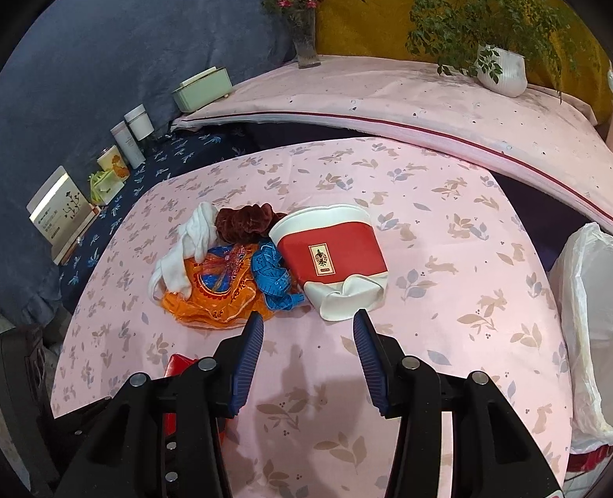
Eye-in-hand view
### Say the depth of the cup at (330, 253).
0.184 metres

### Pick the farther one: the pink-covered ledge at (424, 100) or pixel (273, 462).
The pink-covered ledge at (424, 100)

### As seen in the photo, which lies farther from the camera: pixel (320, 383) or pixel (206, 228)?
Pixel (206, 228)

### Which is nearer to the camera, would you say: pixel (305, 181) or pixel (260, 163)?
Pixel (305, 181)

### In this photo, does pixel (486, 334) lie less than 0.061 metres from the point the shot was taken from?
No

### Depth of pixel (305, 334) from the viewer?
0.179 metres

